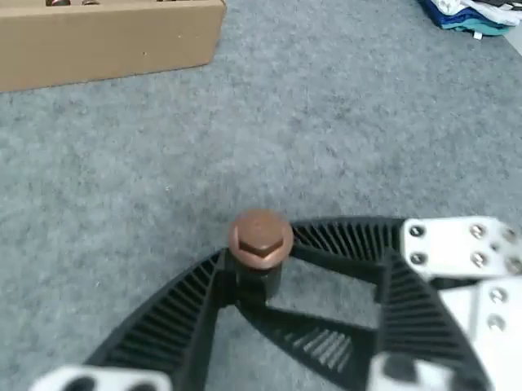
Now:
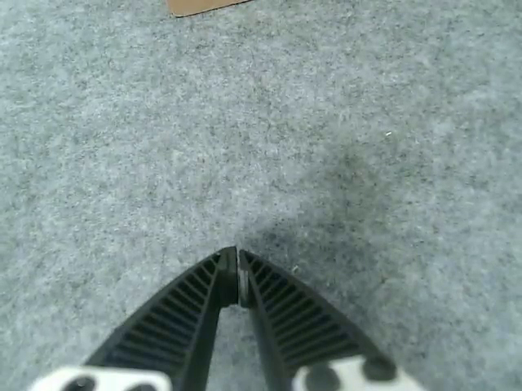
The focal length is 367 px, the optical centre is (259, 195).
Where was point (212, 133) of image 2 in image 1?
[30, 189]
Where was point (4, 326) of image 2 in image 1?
out of view
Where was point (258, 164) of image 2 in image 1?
[68, 211]
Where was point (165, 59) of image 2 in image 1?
out of view
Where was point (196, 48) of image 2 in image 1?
[14, 120]
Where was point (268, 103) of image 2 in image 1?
[79, 166]
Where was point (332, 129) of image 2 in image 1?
[128, 185]
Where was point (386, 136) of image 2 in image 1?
[166, 190]
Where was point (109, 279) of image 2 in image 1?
out of view
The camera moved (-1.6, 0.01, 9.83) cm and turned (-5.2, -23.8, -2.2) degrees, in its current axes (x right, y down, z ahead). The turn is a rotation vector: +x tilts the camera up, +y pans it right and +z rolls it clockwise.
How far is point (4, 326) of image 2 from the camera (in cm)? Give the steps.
Match in image 1: out of view, so can't triangulate
Depth by eye ~ 16.1 cm
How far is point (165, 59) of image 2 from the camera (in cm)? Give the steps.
Match in image 1: out of view, so can't triangulate
Depth by eye ~ 22.0 cm
